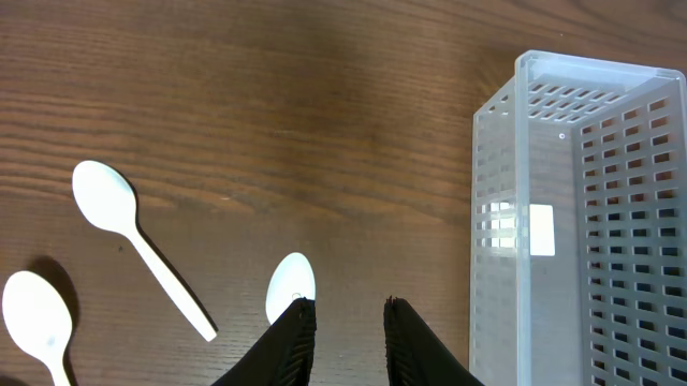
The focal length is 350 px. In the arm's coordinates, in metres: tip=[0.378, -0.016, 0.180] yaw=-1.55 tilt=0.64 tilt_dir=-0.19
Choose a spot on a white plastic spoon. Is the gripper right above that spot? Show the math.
White plastic spoon: pixel (37, 316)
Going straight down, the gripper lands at: (308, 274)
Gap right in the image ≈ -0.188 m
Gap up in the image ≈ -0.029 m
Image right, in the arm's axes = (cos(yaw), sin(yaw)) = (cos(-1.55), sin(-1.55)) = (0.021, -1.000)
Image up, in the arm's axes = (-sin(yaw), cos(yaw)) = (1.000, 0.021)
Move = gap right × image right + gap up × image up = -0.188 × (0.021, -1.000) + (-0.029) × (1.000, 0.021) = (-0.033, 0.187) m
New position = tip + move = (0.378, -0.016) + (-0.033, 0.187) = (0.345, 0.171) m
Distance to move = √((-0.033)² + 0.187²) = 0.190 m
Lined up (within 0.02 m)? 0.190 ≥ 0.02, so no
